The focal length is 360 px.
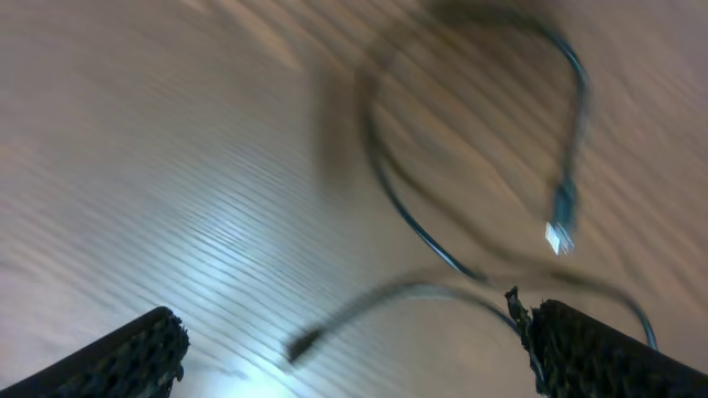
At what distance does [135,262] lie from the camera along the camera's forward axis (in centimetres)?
21.3

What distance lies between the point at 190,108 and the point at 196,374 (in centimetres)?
16.5

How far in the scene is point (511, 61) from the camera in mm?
217

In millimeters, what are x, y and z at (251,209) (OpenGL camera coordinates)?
(-63, -6, -215)

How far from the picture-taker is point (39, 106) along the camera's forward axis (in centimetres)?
19.7

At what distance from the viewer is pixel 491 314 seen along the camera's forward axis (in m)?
0.24

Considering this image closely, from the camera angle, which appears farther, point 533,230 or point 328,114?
point 533,230

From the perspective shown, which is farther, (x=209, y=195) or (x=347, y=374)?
(x=347, y=374)

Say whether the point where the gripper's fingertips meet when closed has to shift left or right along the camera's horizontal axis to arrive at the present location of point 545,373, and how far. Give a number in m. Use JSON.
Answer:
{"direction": "right", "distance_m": 0.049}

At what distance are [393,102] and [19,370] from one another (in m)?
0.28

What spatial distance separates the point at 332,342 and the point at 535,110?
0.20 m

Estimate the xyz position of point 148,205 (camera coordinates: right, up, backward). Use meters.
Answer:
(-0.122, -0.003, -0.209)

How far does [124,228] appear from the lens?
0.689 feet

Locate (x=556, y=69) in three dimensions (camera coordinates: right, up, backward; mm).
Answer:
(124, 81, -220)

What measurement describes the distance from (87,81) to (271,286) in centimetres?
15.6

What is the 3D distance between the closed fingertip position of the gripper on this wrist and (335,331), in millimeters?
145

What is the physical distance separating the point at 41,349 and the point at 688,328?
0.43 m

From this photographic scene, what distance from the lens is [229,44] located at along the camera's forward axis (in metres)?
0.20

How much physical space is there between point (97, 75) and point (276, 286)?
0.16 m

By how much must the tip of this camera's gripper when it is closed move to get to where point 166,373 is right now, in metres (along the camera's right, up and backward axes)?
(-0.047, -0.010, 0.005)

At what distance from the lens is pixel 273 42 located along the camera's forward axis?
20.3 centimetres

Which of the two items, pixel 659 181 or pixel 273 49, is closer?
pixel 273 49

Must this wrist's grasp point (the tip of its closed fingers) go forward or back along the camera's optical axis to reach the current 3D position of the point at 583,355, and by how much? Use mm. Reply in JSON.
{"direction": "back", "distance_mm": 20}

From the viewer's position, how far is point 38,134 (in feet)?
0.65

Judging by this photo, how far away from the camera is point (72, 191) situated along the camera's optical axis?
20.5cm
